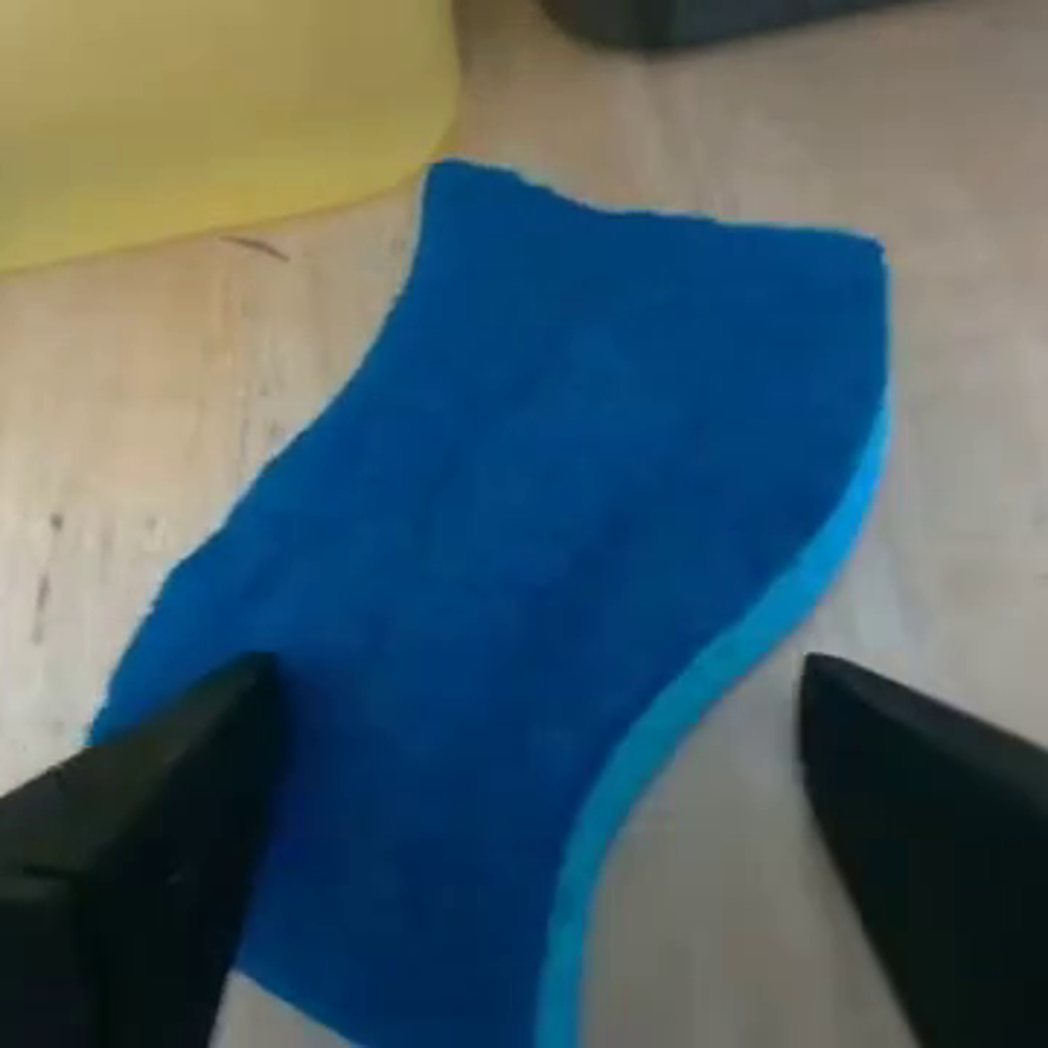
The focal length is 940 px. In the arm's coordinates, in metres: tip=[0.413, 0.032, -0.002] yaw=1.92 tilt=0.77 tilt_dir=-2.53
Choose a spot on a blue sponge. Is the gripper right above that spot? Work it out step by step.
Blue sponge: at (502, 554)
Spot straight below the gripper: (538, 689)
Error right in the image ≈ -0.001 m
Error up in the image ≈ 0.011 m
Image right, in the arm's axes = (cos(yaw), sin(yaw)) = (cos(1.92), sin(1.92)) = (-0.342, 0.940)
Image up, in the arm's axes = (-sin(yaw), cos(yaw)) = (-0.940, -0.342)
Move = error right × image right + error up × image up = -0.001 × (-0.342, 0.940) + 0.011 × (-0.940, -0.342) = (-0.010, -0.005) m
Target = tip + move = (0.413, 0.032) + (-0.010, -0.005) = (0.403, 0.027) m
Distance to move = √((-0.010)² + (-0.005)²) = 0.011 m
Lined up (within 0.02 m)? 0.011 < 0.02, so yes
